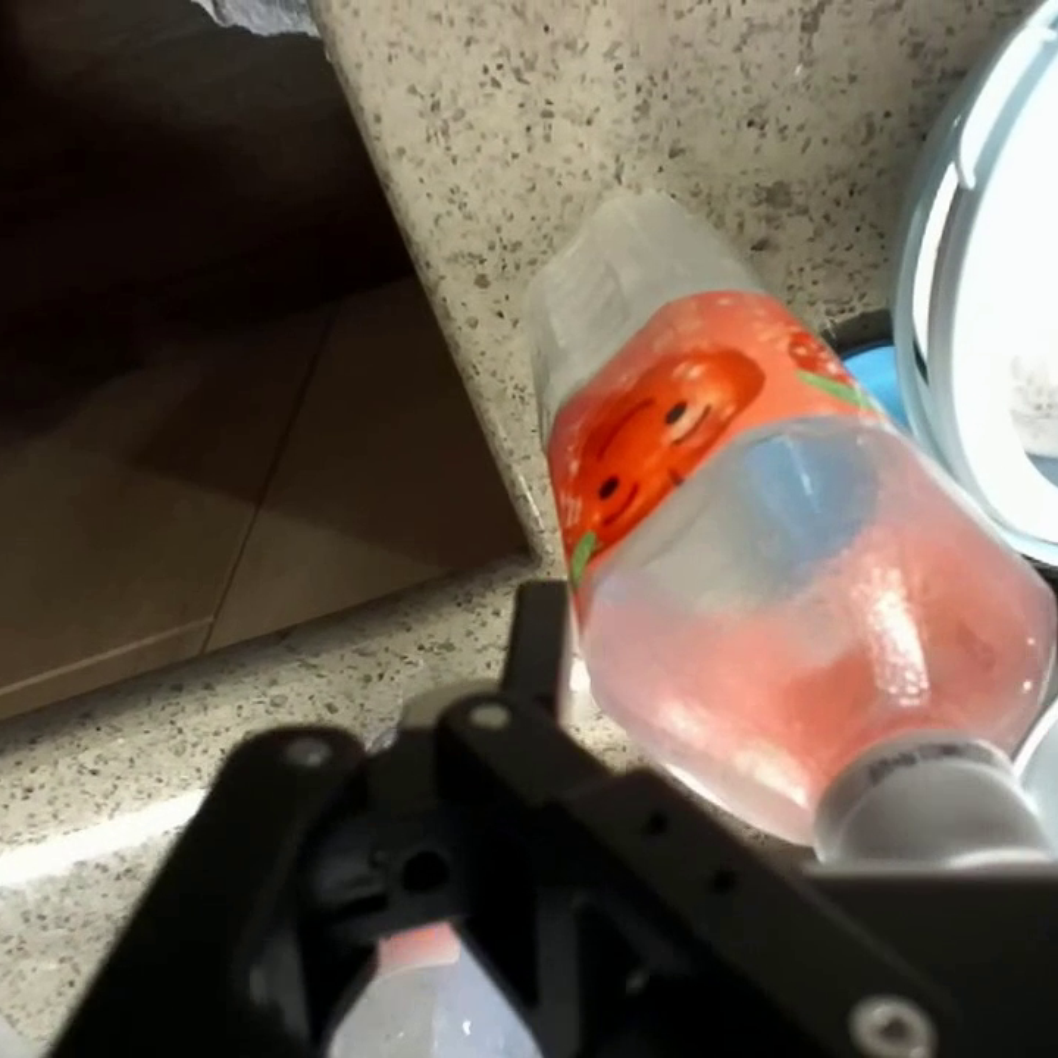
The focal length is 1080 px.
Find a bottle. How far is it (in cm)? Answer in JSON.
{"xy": [819, 622], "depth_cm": 18.2}
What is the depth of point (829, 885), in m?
0.097
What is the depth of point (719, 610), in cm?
19.0
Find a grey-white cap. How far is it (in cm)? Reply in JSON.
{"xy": [923, 805], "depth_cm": 16.0}
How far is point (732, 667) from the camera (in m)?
0.188
